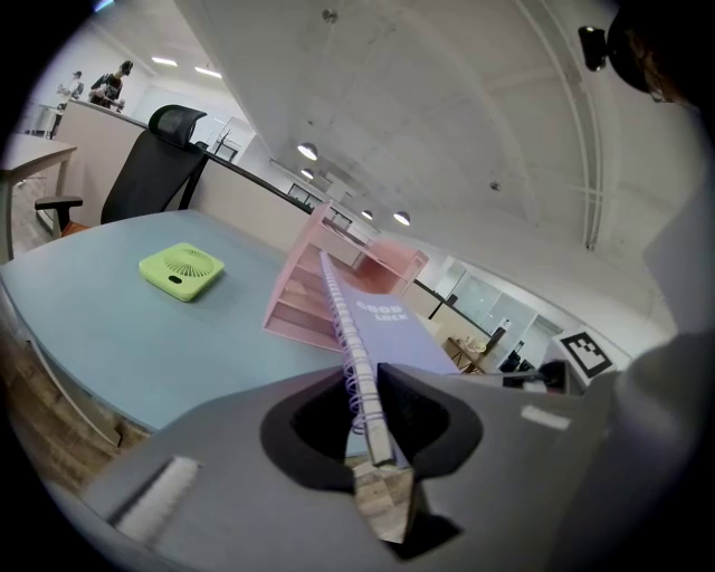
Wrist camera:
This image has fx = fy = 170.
Query: which of the surface at x=355, y=208 and the surface at x=465, y=350 does the camera see from farther away
Result: It's the surface at x=355, y=208.
Query: What's the 3D distance the surface at x=355, y=208 to the surface at x=346, y=183? No need to be exact.
Result: The distance is about 3 ft.
Query: For this photo, is the surface at x=458, y=273 or the surface at x=346, y=183 closer to the camera?
Result: I'd say the surface at x=458, y=273.
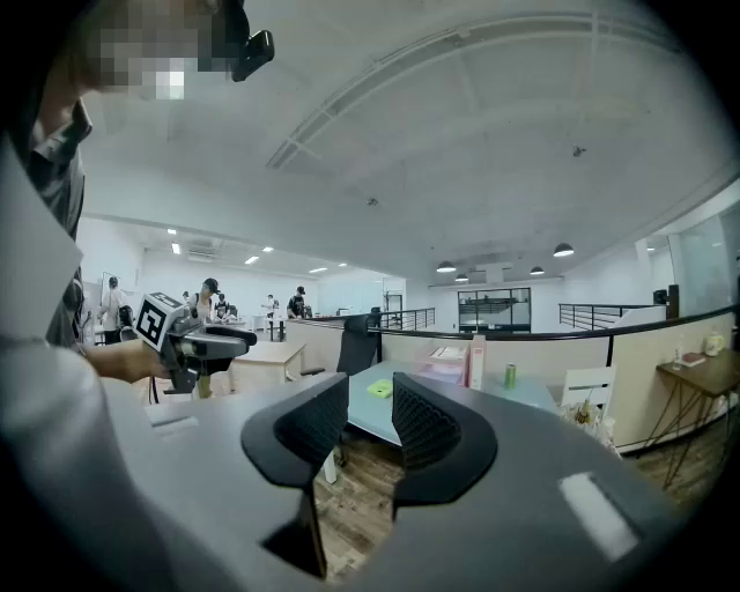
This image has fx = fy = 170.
Query: which of the surface at x=295, y=343 and the surface at x=508, y=182 does the camera see from farther away
Result: It's the surface at x=508, y=182.
Query: What's the 3D distance the surface at x=452, y=163 to the surface at x=346, y=349? No need to be exact.
Result: The distance is about 11 ft.
Query: For this photo, is the surface at x=452, y=163 or the surface at x=325, y=339 closer to the camera?
Result: I'd say the surface at x=325, y=339.
